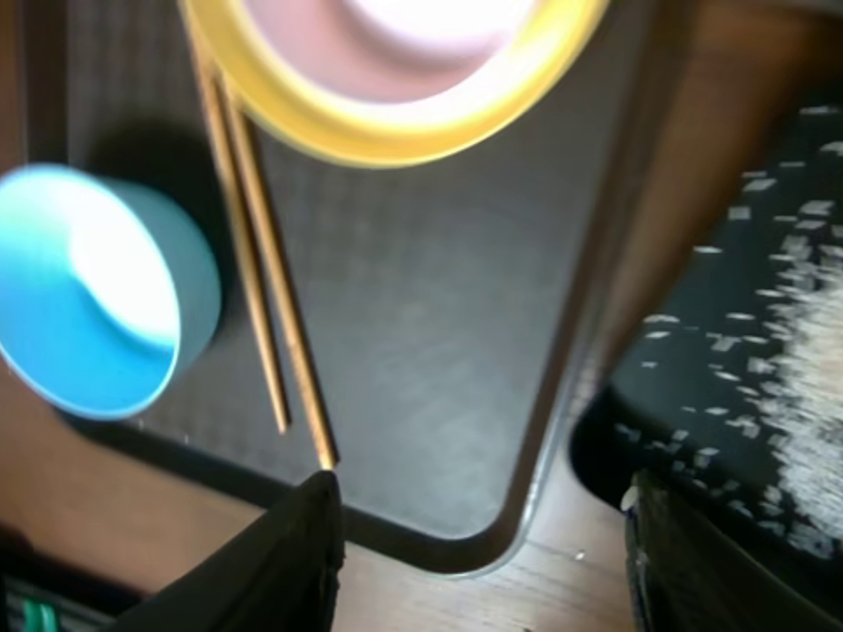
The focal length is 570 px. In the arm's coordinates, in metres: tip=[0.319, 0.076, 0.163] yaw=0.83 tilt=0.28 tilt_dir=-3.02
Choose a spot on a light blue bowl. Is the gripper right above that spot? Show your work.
Light blue bowl: at (90, 257)
Where the gripper would land: (560, 300)
Gap right in the picture ≈ -0.258 m
Gap up in the picture ≈ 0.009 m
Picture right, in the arm's axes = (cos(yaw), sin(yaw)) = (cos(0.83), sin(0.83)) = (0.675, 0.738)
Picture up, in the arm's axes = (-sin(yaw), cos(yaw)) = (-0.738, 0.675)
Move = gap right × picture right + gap up × picture up = -0.258 × (0.675, 0.738) + 0.009 × (-0.738, 0.675) = (-0.181, -0.184) m
Target = tip + move = (0.319, 0.076) + (-0.181, -0.184) = (0.138, -0.108) m
Length of the move = √((-0.181)² + (-0.184)²) = 0.258 m
Lined up (within 0.02 m)? 0.258 ≥ 0.02, so no
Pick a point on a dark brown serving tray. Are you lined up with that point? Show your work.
Dark brown serving tray: at (453, 251)
Where the gripper would land: (560, 300)
Gap right in the picture ≈ -0.051 m
Gap up in the picture ≈ 0.020 m
Picture right, in the arm's axes = (cos(yaw), sin(yaw)) = (cos(0.83), sin(0.83)) = (0.675, 0.738)
Picture up, in the arm's axes = (-sin(yaw), cos(yaw)) = (-0.738, 0.675)
Move = gap right × picture right + gap up × picture up = -0.051 × (0.675, 0.738) + 0.020 × (-0.738, 0.675) = (-0.049, -0.024) m
Target = tip + move = (0.319, 0.076) + (-0.049, -0.024) = (0.270, 0.052) m
Length of the move = √((-0.049)² + (-0.024)²) = 0.055 m
Lined up (within 0.02 m)? 0.055 ≥ 0.02, so no
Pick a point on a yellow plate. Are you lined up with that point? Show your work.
Yellow plate: at (364, 134)
Where the gripper would land: (560, 300)
Gap right in the picture ≈ -0.087 m
Gap up in the picture ≈ 0.072 m
Picture right, in the arm's axes = (cos(yaw), sin(yaw)) = (cos(0.83), sin(0.83)) = (0.675, 0.738)
Picture up, in the arm's axes = (-sin(yaw), cos(yaw)) = (-0.738, 0.675)
Move = gap right × picture right + gap up × picture up = -0.087 × (0.675, 0.738) + 0.072 × (-0.738, 0.675) = (-0.112, -0.016) m
Target = tip + move = (0.319, 0.076) + (-0.112, -0.016) = (0.207, 0.060) m
Length of the move = √((-0.112)² + (-0.016)²) = 0.113 m
Lined up (within 0.02 m)? 0.113 ≥ 0.02, so no
